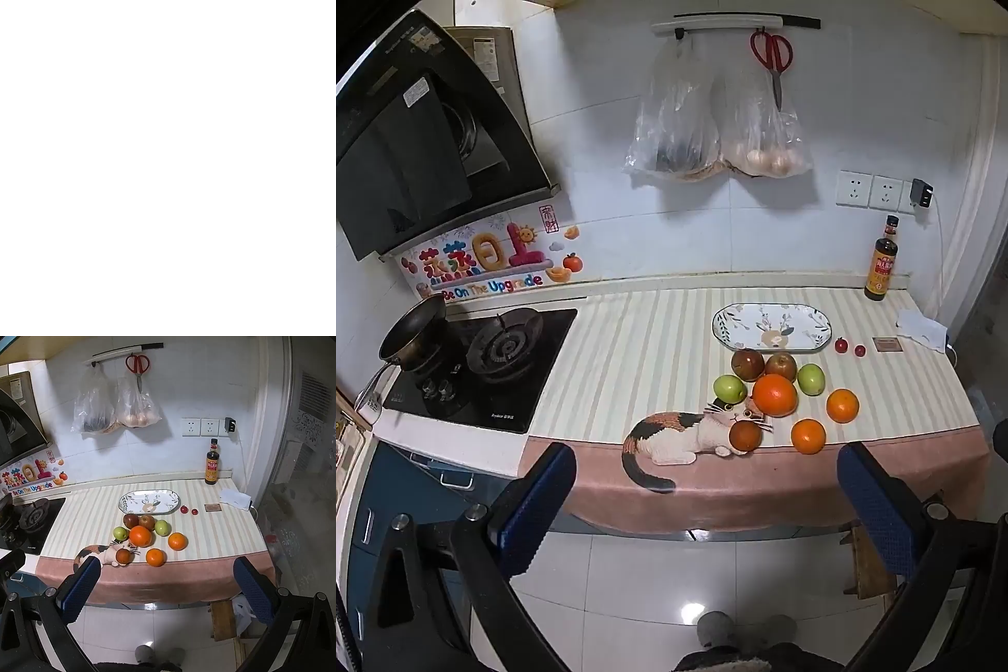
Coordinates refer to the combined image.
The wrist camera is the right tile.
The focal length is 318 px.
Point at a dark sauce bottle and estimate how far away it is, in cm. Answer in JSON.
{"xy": [882, 266], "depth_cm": 71.1}
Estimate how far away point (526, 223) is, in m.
0.707
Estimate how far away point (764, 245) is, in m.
0.770
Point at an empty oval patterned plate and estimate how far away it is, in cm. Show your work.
Location: (772, 326)
Endpoints: (711, 326), (831, 329)
Size in the image = √((831 - 711)² + (329 - 326)²) = 120 px
True size ≈ 28.0 cm
Distance = focal length × true size / size in the image = 318 × 28.0 / 120 = 74.2 cm
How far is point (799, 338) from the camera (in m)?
0.697
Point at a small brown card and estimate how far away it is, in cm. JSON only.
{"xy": [887, 344], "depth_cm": 67.6}
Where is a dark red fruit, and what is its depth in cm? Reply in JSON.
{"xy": [745, 435], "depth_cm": 50.7}
